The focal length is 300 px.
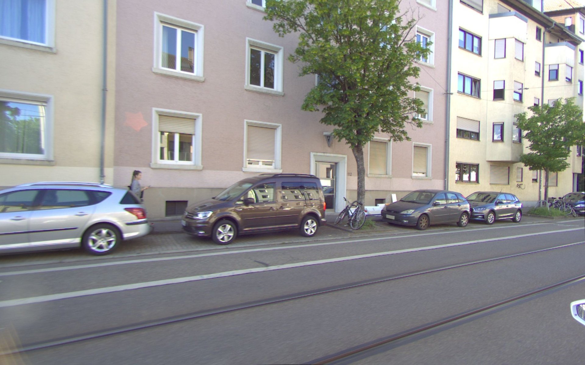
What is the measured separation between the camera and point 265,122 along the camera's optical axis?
40.5ft

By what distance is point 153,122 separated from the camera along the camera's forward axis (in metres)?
10.3

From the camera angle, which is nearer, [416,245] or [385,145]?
[416,245]

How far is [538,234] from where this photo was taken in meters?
9.56

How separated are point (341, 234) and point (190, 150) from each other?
619 centimetres

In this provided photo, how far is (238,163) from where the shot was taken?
38.7 feet

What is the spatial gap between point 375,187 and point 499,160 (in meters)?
12.1

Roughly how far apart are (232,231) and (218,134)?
4.75 meters

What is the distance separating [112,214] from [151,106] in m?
4.97

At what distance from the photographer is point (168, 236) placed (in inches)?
325

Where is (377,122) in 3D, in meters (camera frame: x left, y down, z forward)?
(-2.87, -2.09, 10.38)

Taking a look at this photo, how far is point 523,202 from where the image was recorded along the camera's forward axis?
2334 cm

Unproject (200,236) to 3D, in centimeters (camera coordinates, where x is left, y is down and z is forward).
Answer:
(263, 138, 838)

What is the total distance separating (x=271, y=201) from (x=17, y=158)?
727cm

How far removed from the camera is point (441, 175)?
18.2 metres

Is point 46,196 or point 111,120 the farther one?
point 111,120

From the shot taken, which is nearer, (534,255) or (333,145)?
(534,255)

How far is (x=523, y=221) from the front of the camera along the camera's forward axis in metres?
14.0

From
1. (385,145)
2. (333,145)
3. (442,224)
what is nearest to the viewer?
(442,224)

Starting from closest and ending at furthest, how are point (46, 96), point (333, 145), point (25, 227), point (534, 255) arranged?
1. point (25, 227)
2. point (534, 255)
3. point (46, 96)
4. point (333, 145)

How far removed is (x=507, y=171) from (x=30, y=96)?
88.1 feet

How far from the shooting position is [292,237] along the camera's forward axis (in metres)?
8.86

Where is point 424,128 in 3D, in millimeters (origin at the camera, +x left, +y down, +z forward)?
(-7513, -3116, 17343)
